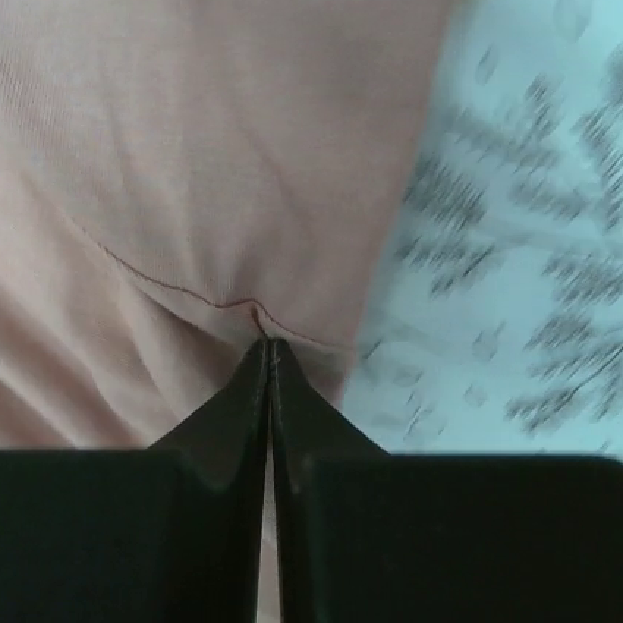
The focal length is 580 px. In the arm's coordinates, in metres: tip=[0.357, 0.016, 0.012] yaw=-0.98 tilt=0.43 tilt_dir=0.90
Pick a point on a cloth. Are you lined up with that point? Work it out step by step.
Cloth: at (109, 150)
Going straight down, the gripper lands at: (269, 351)
Offset right in the image ≈ -0.035 m
Offset up in the image ≈ 0.051 m
Image right, in the arm's axes = (cos(yaw), sin(yaw)) = (cos(-0.98), sin(-0.98)) = (0.557, -0.830)
Image up, in the arm's axes = (-sin(yaw), cos(yaw)) = (0.830, 0.557)
Move = offset right × image right + offset up × image up = -0.035 × (0.557, -0.830) + 0.051 × (0.830, 0.557) = (0.023, 0.057) m
New position = tip + move = (0.357, 0.016) + (0.023, 0.057) = (0.380, 0.073) m
Distance to move = √(0.023² + 0.057²) = 0.061 m
Lined up (within 0.02 m)? 0.061 ≥ 0.02, so no
